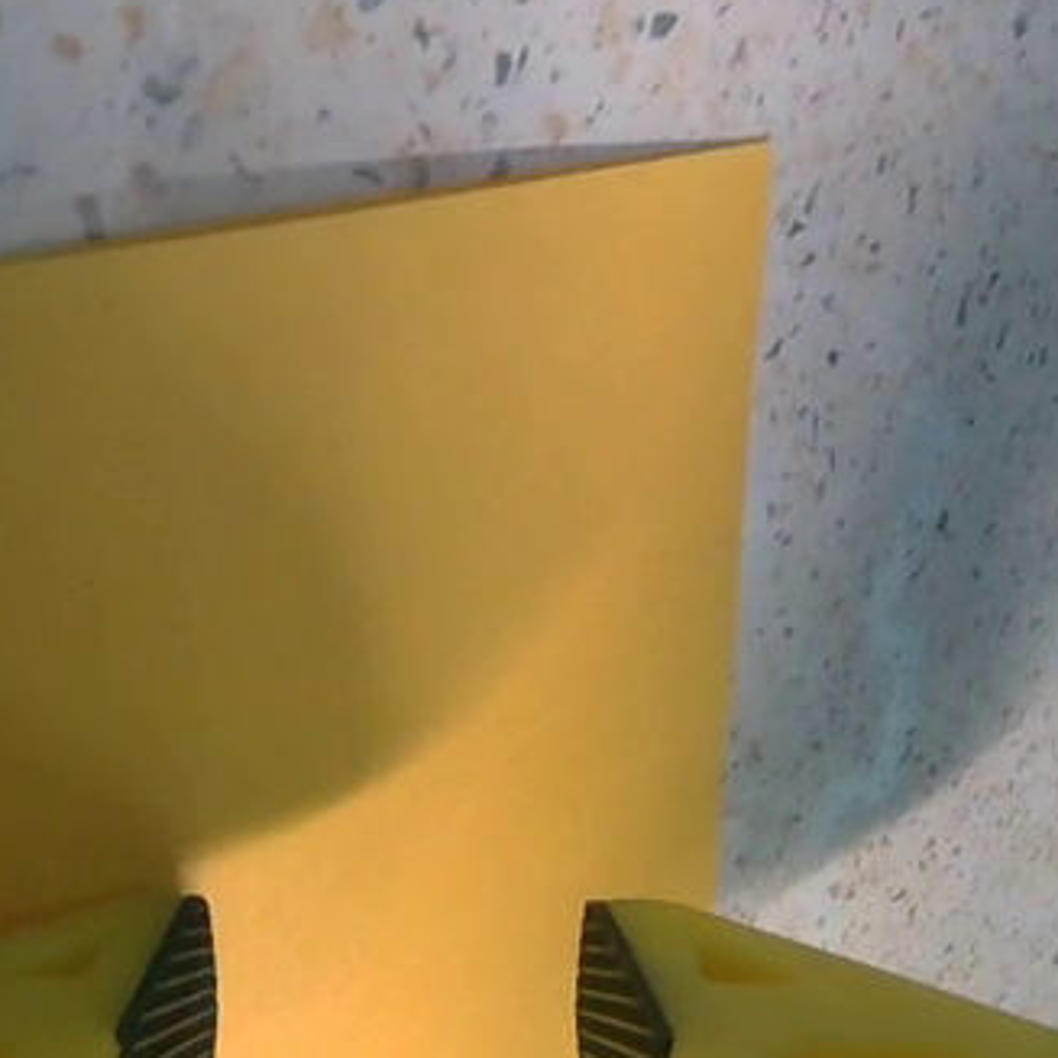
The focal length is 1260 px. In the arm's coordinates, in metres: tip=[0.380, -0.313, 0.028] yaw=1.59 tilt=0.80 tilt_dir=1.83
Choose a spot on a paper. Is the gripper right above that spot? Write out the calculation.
Paper: at (318, 532)
Going straight down, the gripper lands at: (268, 874)
Offset right in the image ≈ 0.006 m
Offset up in the image ≈ 0.029 m
Image right, in the arm's axes = (cos(yaw), sin(yaw)) = (cos(1.59), sin(1.59)) = (-0.019, 1.000)
Image up, in the arm's axes = (-sin(yaw), cos(yaw)) = (-1.000, -0.019)
Move = offset right × image right + offset up × image up = 0.006 × (-0.019, 1.000) + 0.029 × (-1.000, -0.019) = (-0.029, 0.005) m
Goal = tip + move = (0.380, -0.313) + (-0.029, 0.005) = (0.351, -0.308) m
Length of the move = √((-0.029)² + 0.005²) = 0.029 m
Lined up (within 0.02 m)? 0.029 ≥ 0.02, so no
